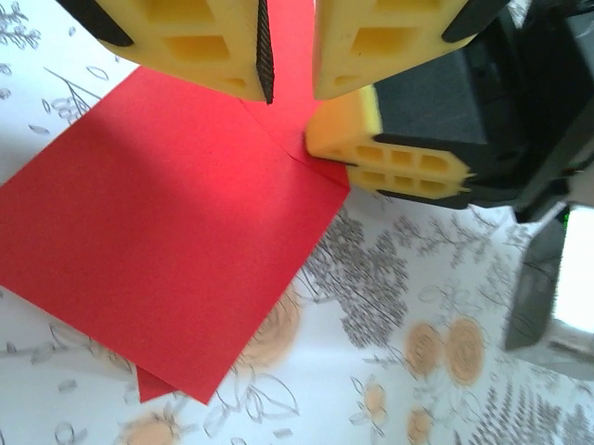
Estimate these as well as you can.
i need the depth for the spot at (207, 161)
About 13.4cm
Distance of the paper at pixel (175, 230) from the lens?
About 12.4cm
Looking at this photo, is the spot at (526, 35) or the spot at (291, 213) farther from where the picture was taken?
The spot at (291, 213)
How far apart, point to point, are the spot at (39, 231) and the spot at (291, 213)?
About 8.9cm
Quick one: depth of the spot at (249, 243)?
About 14.1cm
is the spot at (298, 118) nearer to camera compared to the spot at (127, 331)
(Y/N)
N
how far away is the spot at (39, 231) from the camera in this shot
About 10.3cm
